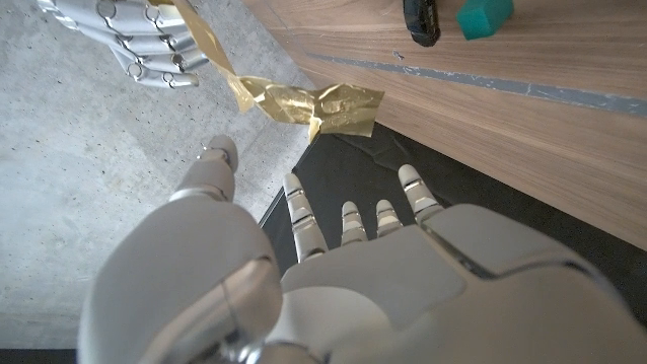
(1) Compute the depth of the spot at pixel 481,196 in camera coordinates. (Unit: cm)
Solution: 49.6cm
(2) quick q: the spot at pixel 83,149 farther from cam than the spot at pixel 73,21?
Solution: Yes
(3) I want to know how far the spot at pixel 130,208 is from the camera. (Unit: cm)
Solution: 85.6cm
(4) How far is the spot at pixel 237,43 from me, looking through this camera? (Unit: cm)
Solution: 81.5cm
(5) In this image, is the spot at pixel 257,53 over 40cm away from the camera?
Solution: Yes
